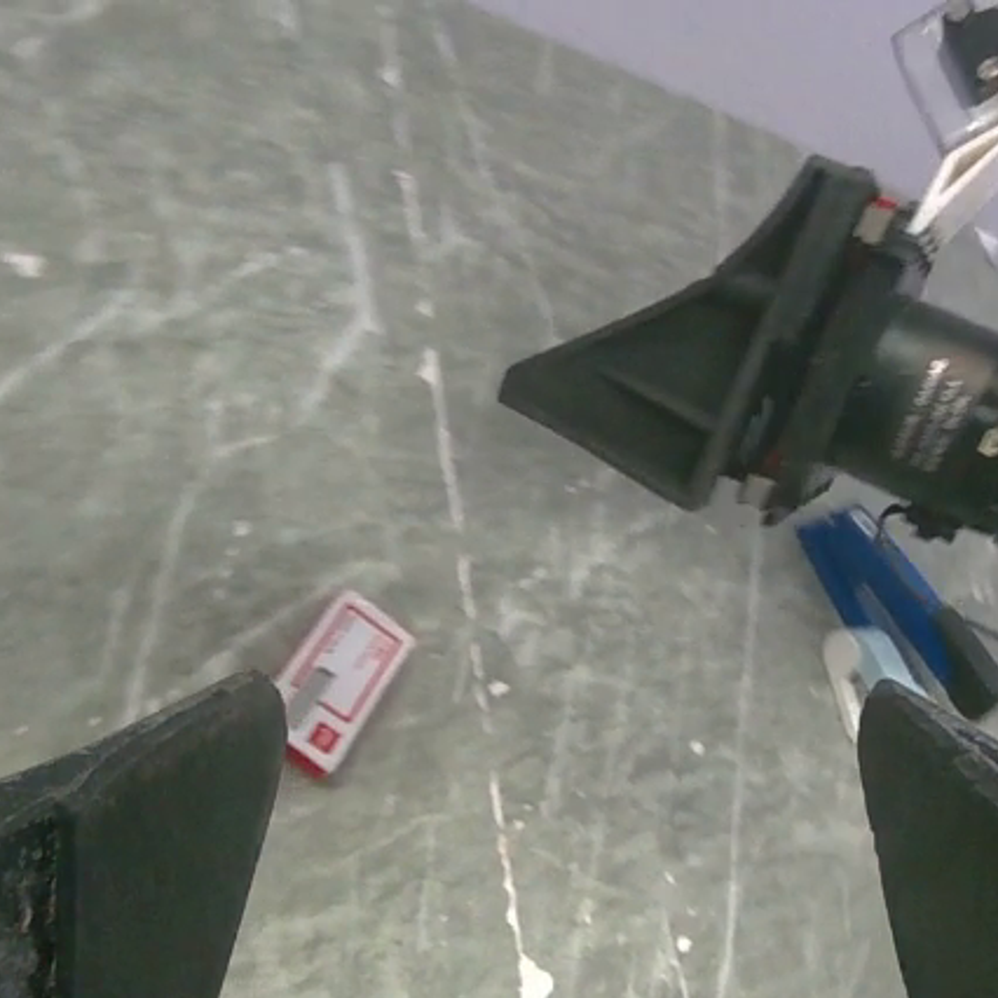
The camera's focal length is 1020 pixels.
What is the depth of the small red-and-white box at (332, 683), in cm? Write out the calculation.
True span ≈ 3.7 cm
Edges: (291, 658), (373, 708)
Apparent span = √((373 − 291)² + (708 − 658)²) = 96 px
Depth = focal length × true span ÷ apparent span = 1020 × 3.7 ÷ 96 = 39.3 cm
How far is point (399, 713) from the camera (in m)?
0.420
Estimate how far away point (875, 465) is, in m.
0.292
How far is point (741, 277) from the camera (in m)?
0.275
